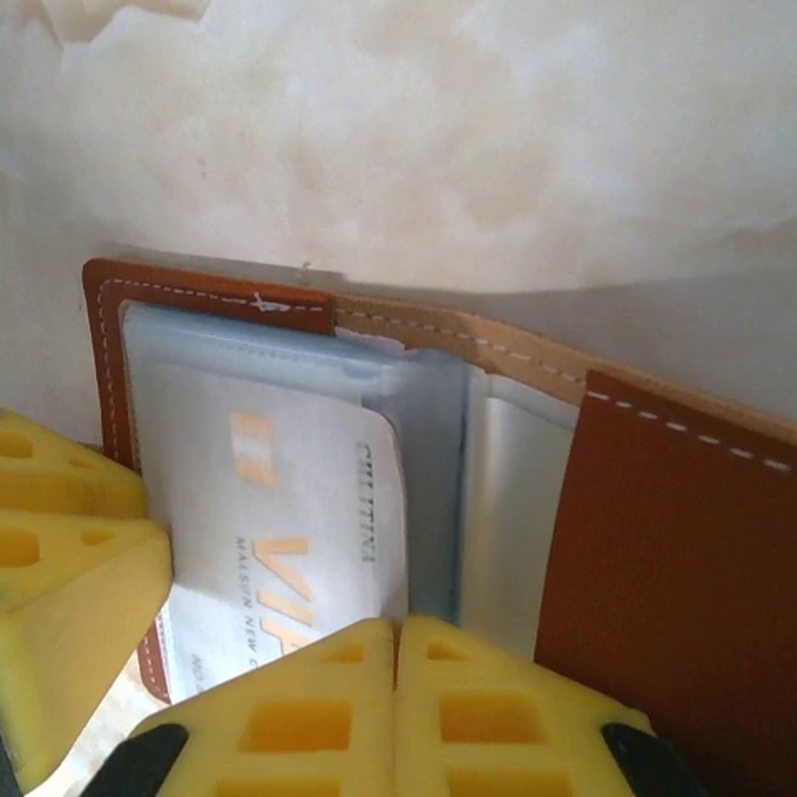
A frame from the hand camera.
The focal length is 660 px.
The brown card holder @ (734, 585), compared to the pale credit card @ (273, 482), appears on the right side in the image.
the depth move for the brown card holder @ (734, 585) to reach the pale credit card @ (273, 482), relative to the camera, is farther
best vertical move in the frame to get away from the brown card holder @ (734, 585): down
